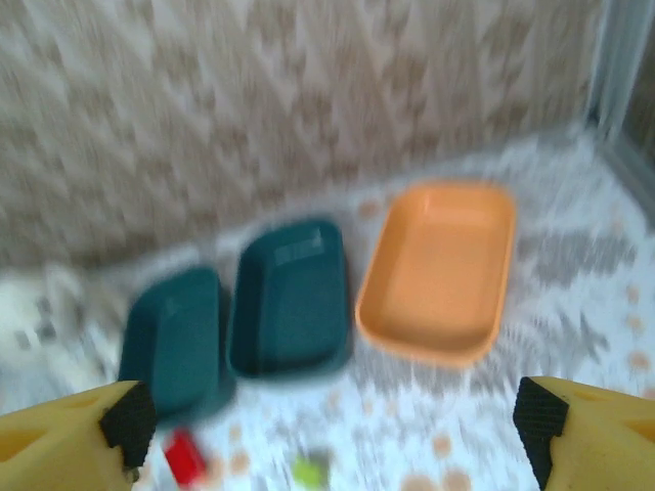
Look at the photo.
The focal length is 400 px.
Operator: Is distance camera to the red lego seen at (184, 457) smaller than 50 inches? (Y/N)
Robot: Y
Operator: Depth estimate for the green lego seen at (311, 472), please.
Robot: 16.9 inches
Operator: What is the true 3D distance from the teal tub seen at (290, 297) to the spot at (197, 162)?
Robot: 10.7 inches
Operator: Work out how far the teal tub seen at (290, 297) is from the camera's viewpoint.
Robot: 23.9 inches
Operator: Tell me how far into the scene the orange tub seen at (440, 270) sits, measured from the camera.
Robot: 21.4 inches
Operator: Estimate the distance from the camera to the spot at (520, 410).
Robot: 3.6 inches
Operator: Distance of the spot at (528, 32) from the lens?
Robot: 21.0 inches
